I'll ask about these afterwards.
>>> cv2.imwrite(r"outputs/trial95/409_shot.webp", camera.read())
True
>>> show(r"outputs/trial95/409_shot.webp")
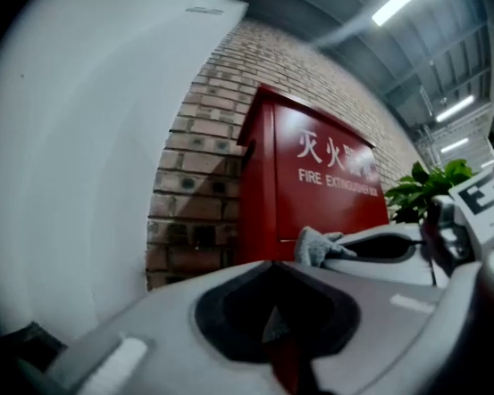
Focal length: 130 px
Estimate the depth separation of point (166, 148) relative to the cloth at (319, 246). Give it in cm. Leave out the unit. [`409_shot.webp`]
23.3
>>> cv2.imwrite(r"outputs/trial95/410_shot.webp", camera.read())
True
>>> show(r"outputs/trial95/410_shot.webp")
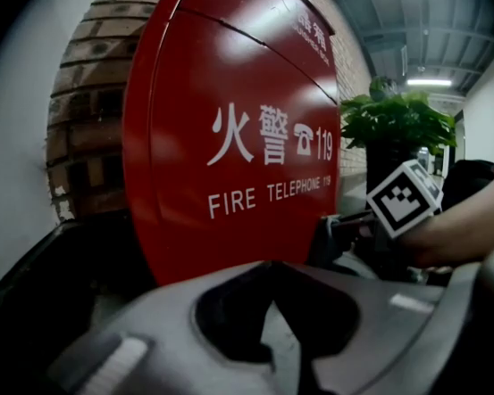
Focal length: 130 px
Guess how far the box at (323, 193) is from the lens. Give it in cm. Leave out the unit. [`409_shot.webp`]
17.6
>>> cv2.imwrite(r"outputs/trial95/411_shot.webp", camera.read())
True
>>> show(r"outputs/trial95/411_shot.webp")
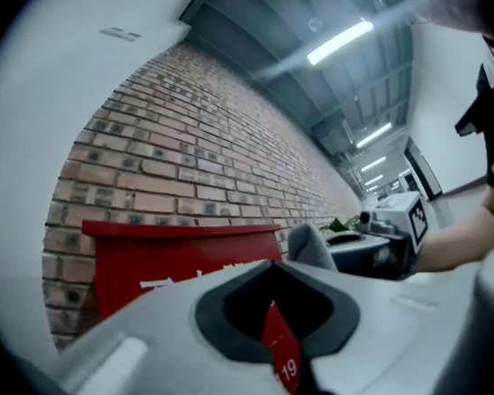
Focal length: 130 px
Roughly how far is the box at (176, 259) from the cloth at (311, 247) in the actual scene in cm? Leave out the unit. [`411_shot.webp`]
17.3
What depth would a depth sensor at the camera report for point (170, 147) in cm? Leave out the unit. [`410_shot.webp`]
7.7
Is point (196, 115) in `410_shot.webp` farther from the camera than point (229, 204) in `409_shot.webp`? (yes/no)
no
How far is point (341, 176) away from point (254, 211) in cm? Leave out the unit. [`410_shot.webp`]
91.9
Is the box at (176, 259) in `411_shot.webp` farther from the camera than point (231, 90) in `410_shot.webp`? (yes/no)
yes
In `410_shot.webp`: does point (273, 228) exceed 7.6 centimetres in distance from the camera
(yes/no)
yes
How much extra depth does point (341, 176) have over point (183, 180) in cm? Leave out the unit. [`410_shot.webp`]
69.4
